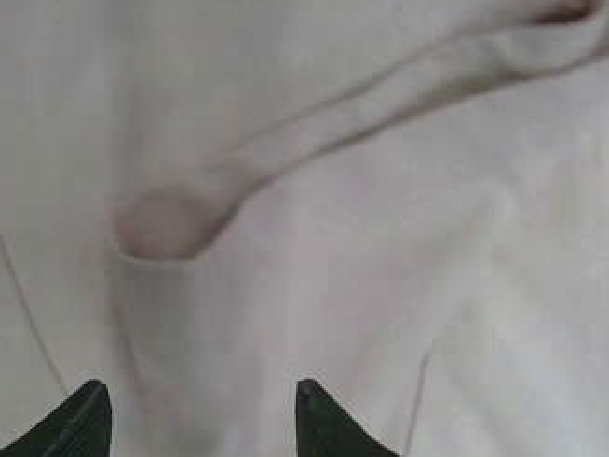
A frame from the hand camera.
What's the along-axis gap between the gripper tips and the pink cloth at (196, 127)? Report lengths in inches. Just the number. 2.4
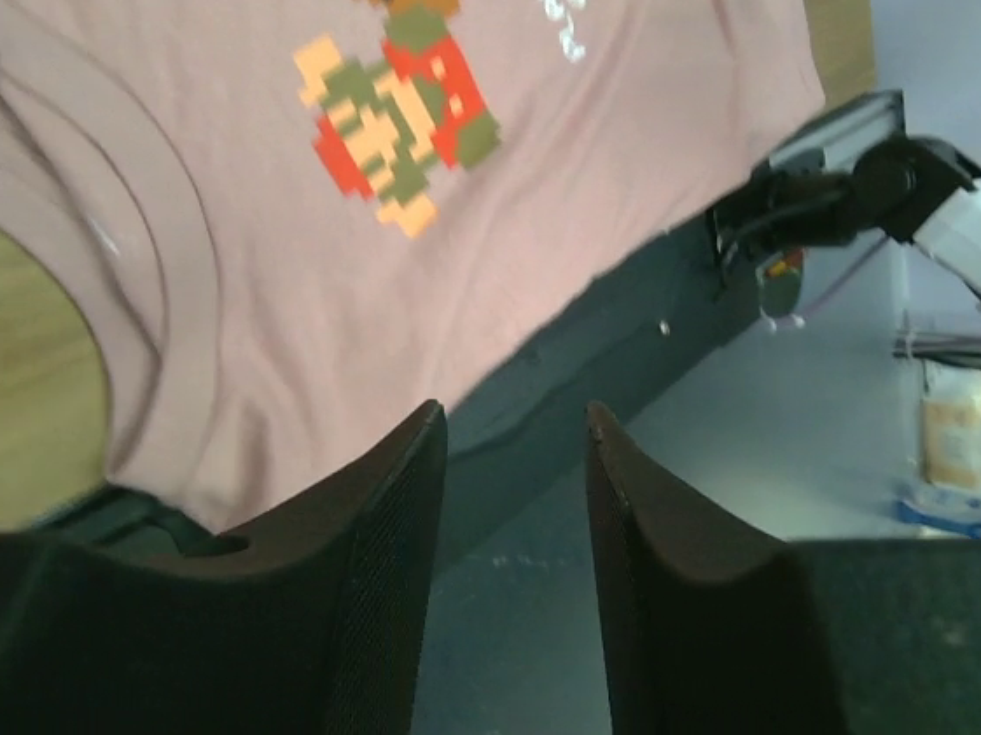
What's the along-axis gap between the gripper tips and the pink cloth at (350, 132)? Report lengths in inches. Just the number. 7.2
